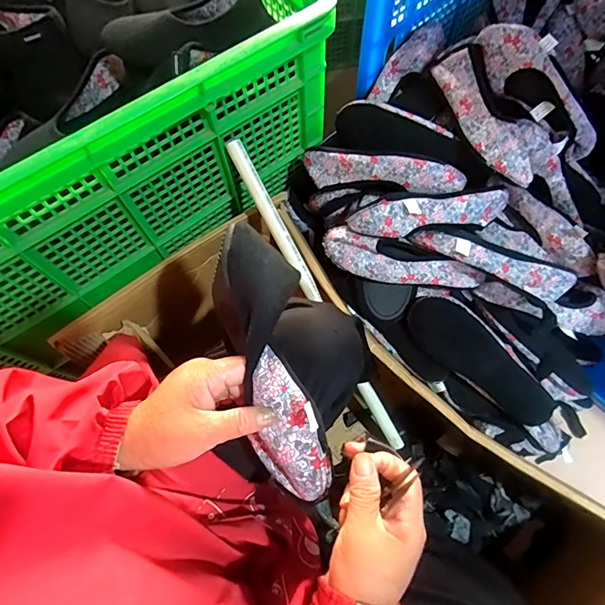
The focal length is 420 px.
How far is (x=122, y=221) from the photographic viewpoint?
0.607 meters

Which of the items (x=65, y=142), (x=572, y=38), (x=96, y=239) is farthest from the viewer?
(x=572, y=38)

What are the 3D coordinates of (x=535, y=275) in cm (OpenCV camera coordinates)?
(34.9, -4.1, 62.8)

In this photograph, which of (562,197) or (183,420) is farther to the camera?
(562,197)

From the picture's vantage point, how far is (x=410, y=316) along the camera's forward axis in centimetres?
68.4

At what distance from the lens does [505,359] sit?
0.650 m

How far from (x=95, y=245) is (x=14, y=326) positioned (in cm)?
17.6

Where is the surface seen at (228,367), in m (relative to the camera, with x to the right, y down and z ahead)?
(-0.059, 0.052, 0.333)

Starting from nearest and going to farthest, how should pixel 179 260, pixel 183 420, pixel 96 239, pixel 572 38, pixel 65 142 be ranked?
pixel 183 420
pixel 65 142
pixel 96 239
pixel 179 260
pixel 572 38

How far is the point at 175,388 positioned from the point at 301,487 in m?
0.133

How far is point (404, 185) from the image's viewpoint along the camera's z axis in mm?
660

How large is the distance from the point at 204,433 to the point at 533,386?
55.5 cm

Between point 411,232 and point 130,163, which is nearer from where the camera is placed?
point 130,163

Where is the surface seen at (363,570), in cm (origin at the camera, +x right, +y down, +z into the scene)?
(4.2, 18.6, 29.1)

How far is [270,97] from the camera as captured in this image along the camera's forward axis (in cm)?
61.0

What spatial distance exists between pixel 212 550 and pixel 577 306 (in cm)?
66.7

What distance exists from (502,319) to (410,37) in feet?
1.660

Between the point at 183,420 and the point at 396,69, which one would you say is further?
the point at 396,69

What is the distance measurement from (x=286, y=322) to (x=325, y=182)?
0.347m

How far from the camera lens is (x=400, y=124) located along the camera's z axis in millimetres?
672

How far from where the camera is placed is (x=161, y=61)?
0.549 metres

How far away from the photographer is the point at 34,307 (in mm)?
623

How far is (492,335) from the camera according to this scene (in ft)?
2.125
